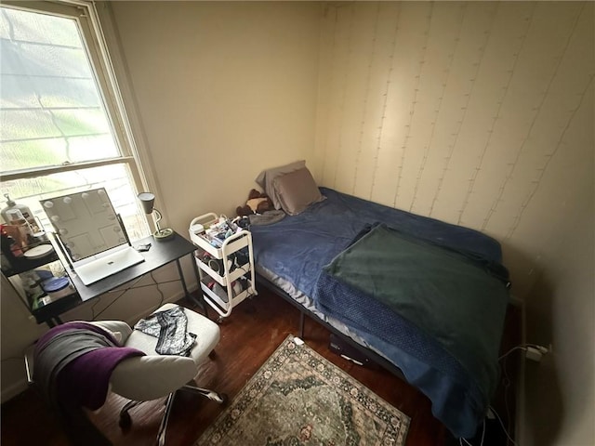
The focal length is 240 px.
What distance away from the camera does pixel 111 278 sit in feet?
4.21

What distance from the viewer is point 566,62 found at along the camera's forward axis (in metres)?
1.47

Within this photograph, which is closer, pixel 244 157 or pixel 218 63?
pixel 218 63

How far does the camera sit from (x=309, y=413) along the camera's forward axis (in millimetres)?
1333

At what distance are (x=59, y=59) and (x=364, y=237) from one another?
2022 mm

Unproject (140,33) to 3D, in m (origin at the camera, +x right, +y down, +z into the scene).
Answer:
(-0.90, -1.08, 1.35)

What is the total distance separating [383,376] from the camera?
4.99 feet

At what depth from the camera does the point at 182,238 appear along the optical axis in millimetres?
1667

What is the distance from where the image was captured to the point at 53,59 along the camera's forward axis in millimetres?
1197

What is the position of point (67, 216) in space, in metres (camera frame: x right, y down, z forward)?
(-1.23, -0.03, 1.26)

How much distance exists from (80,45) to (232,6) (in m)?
1.00

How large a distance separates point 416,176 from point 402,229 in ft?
1.89

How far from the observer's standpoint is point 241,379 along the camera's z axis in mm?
1488

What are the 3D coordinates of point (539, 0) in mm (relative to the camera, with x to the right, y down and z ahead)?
(1483, -1363, 1444)

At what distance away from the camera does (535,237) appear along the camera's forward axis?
6.07 feet

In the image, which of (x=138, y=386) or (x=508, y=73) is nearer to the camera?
(x=138, y=386)

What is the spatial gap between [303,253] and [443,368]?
1.01 m

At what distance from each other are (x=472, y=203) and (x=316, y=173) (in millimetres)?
1655

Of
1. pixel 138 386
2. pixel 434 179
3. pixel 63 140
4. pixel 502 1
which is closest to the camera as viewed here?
pixel 138 386

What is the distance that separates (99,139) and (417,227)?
8.05 feet

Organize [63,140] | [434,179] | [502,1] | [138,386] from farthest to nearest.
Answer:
[434,179], [502,1], [63,140], [138,386]

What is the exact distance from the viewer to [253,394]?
141cm

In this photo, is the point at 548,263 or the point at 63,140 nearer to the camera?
the point at 63,140
